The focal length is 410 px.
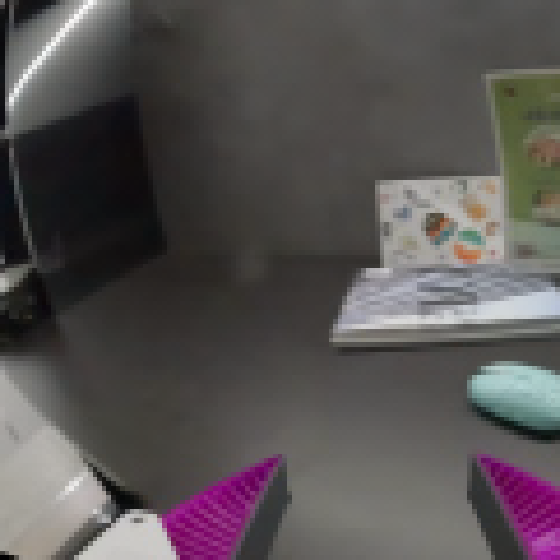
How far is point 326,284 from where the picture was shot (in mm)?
682

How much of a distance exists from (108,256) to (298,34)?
2.247 feet

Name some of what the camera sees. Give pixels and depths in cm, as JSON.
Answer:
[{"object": "mouse", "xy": [529, 395], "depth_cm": 27.6}, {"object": "booklets", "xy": [483, 289], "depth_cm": 51.3}]

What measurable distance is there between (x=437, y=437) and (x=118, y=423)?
34.9 cm

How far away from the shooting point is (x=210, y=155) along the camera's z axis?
36.27 inches

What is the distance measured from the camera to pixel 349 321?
0.506 metres

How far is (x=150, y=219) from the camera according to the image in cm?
108.2

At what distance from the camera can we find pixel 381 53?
615mm

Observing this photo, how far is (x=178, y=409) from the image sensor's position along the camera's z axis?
0.433 m

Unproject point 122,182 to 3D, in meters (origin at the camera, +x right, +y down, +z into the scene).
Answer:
(-0.428, -0.257, 1.001)

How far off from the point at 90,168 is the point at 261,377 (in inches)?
30.08

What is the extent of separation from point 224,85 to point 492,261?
0.668 meters

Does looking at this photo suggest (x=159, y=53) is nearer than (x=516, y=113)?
No

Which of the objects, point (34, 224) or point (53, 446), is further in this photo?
point (53, 446)

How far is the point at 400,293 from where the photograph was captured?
1.834 ft

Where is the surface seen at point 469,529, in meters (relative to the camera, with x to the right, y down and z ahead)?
(0.120, 0.169, 0.212)

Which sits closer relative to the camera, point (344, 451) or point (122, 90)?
point (344, 451)

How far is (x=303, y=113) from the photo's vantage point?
2.452 ft
